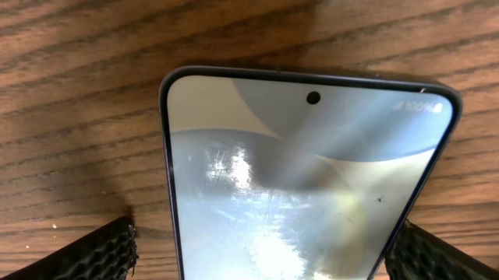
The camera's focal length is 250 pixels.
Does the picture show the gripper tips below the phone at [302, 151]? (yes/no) Yes
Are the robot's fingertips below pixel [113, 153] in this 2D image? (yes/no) Yes
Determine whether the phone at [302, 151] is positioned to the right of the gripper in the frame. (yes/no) Yes
